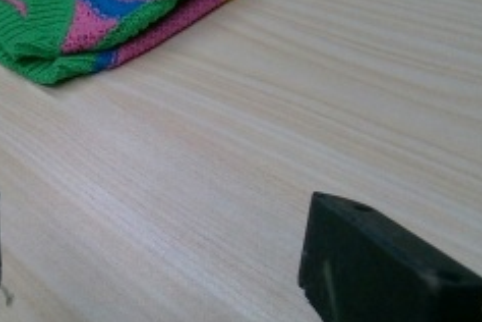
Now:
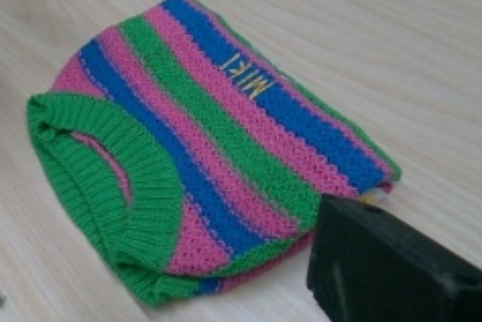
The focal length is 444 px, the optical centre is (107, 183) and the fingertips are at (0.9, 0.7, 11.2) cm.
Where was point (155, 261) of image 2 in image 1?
[51, 42]
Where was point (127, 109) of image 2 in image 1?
out of view
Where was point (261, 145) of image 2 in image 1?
out of view
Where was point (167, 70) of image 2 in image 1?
out of view
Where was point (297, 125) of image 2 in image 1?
out of view
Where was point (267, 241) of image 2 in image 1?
[148, 1]
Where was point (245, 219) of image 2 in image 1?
out of view
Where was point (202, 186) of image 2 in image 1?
out of view
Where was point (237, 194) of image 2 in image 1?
out of view
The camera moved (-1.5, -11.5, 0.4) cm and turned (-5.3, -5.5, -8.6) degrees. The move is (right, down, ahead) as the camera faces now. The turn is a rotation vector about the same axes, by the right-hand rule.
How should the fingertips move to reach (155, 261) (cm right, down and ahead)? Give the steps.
Match in image 1: (51, 42)
Lens distortion: small
Corrected for the turn = (51, 42) rotated by (5.3, 5.5, 8.6) degrees = (118, -8)
Disparity in y = -8 - 261 = -269 px
Pixels from centre = -8 - 183 = -191 px
Depth = (focal length * move down - pixels from centre * move ahead) / disparity = (444 * (-11.5) - (-191) * 0.4) / (-269) = (-5106 - (-76.4)) / (-269) = -5029.6 / (-269) = 18.7 cm
Right of the camera = (x - centre x) * depth / focal length = (155 - 107) * 18.7 / 444 = 2.0 cm
Down from the camera = (y - centre y) * depth / focal length = (261 - 183) * 18.7 / 444 = 3.3 cm
Offset = (right, down, depth) - fingertips = (2.0, 3.3, 18.7) - (0.9, 0.7, 11.2) = (1.1, 2.6, 7.5) cm
Between the fingers? no
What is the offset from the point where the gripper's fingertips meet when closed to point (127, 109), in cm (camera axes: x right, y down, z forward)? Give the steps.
Match in image 1: out of view, so can't triangulate
Depth: about 23.7 cm
Right of the camera = (x - centre x) * depth / focal length = (127 - 107) * 23.7 / 444 = 1.1 cm
Down from the camera = (y - centre y) * depth / focal length = (109 - 183) * 23.7 / 444 = -3.9 cm
Offset = (right, down, depth) - fingertips = (1.1, -3.9, 23.7) - (0.9, 0.7, 11.2) = (0.2, -4.6, 12.5) cm
Between the fingers? no
